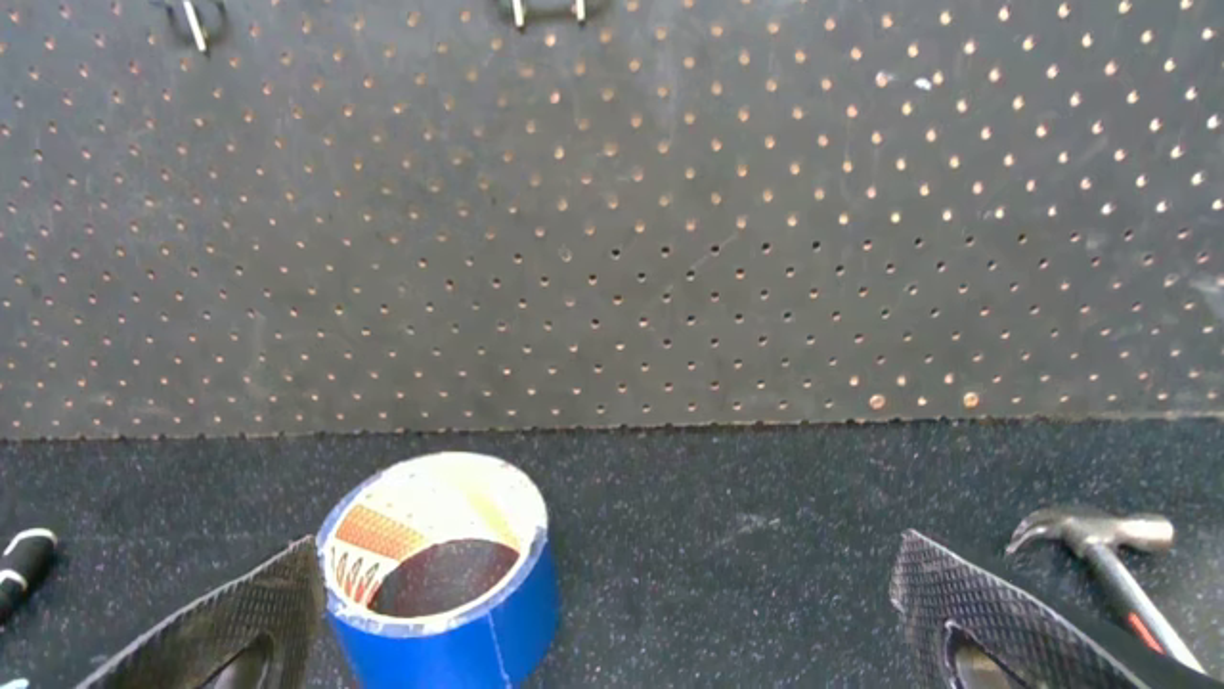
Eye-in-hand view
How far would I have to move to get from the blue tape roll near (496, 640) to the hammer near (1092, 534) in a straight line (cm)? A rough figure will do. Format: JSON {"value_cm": 25}
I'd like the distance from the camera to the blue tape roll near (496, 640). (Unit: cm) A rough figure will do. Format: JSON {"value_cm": 22}
